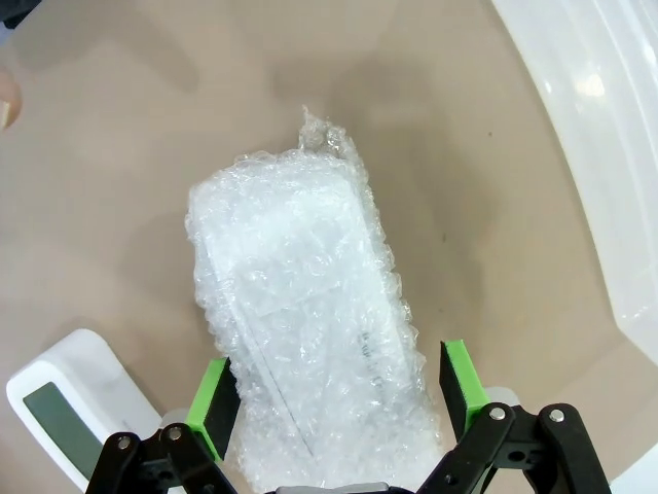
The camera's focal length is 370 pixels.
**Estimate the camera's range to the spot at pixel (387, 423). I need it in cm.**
Roughly 12.0 cm.

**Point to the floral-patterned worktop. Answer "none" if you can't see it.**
none

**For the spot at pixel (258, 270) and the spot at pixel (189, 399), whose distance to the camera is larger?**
The spot at pixel (189, 399).

